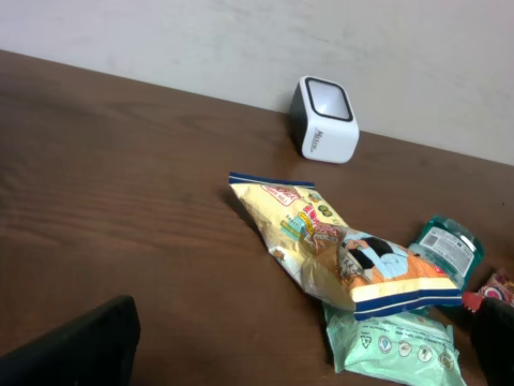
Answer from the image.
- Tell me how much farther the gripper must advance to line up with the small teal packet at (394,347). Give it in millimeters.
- It's 114mm.
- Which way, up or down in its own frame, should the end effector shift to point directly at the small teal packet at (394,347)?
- To aim directly at the small teal packet at (394,347), the end effector must shift, in its own frame, down.
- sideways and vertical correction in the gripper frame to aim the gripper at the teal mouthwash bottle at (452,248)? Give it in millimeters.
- It's 168mm right and 155mm down in the gripper's frame.
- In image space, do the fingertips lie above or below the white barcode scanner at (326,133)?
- In the picture, the fingertips are below the white barcode scanner at (326,133).
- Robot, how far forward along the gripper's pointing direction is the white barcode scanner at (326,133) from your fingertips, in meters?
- About 0.409m, forward only.
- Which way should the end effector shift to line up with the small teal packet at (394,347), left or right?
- right
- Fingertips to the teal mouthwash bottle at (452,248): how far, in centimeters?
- Distance is 34.1cm.
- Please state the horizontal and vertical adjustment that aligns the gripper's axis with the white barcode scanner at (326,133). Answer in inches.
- Move 1.2in right and 2.7in down.
